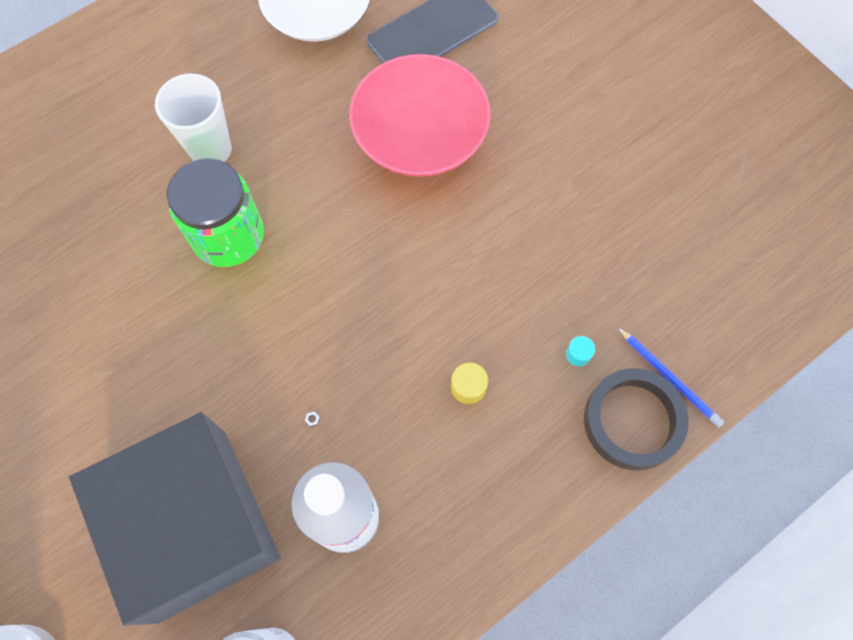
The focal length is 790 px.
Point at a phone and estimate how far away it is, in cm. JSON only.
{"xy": [432, 28], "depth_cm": 97.9}
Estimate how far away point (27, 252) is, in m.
0.885
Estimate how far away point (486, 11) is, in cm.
98.8
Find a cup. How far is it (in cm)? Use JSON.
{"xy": [193, 108], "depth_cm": 89.5}
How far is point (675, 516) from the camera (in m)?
1.435
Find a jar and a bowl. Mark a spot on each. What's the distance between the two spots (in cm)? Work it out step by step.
Jar: pixel (215, 212), depth ~ 78.6 cm
Bowl: pixel (419, 115), depth ~ 94.1 cm
Offset across the image ~ 24.2 cm
Depth offset = 94.1 - 78.6 = 15.5 cm
Total distance = sqrt(offset across the image**2 + depth offset**2) = sqrt(24.2**2 + 15.5**2) = 28.7 cm
